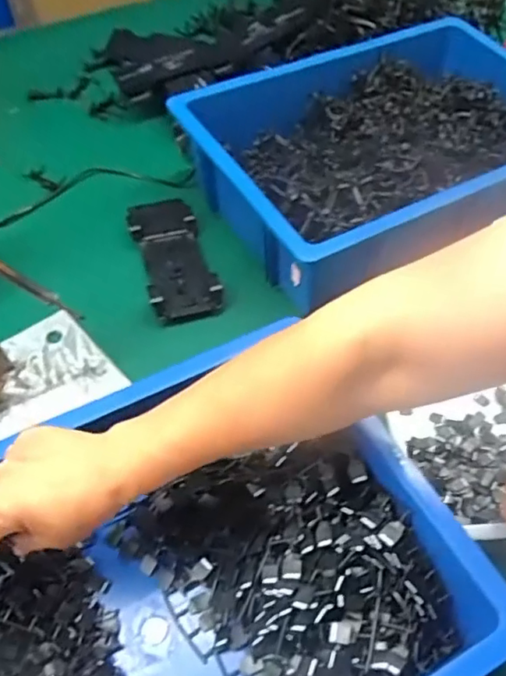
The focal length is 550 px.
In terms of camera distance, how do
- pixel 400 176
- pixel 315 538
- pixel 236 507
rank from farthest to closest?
pixel 400 176 → pixel 236 507 → pixel 315 538

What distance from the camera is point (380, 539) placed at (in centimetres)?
38.5

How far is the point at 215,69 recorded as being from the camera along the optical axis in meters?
0.89

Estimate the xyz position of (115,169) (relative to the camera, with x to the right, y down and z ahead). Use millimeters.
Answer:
(-185, -225, 837)

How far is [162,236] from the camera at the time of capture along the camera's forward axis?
0.73m

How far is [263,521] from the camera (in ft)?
1.44

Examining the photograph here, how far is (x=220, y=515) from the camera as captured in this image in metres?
0.45

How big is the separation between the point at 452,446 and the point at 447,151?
1.153 ft

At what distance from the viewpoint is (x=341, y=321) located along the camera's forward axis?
12.77 inches

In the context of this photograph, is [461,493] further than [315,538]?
Yes

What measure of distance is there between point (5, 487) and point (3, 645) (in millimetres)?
122

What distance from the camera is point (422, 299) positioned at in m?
0.31

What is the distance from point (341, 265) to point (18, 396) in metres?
0.36

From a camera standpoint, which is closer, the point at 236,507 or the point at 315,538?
the point at 315,538

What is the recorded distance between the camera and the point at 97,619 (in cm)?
43.4

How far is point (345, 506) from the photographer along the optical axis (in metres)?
0.42

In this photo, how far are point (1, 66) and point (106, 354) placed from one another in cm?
60.0

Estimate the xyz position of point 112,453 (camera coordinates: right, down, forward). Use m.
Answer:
(-0.093, 0.079, 0.374)

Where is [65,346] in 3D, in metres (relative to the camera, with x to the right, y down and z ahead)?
(-0.199, 0.013, 0.622)

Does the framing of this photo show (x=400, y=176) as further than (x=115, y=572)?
Yes

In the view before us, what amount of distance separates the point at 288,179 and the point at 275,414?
39.5 cm

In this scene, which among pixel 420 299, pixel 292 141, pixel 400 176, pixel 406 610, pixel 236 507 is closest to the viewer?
pixel 420 299
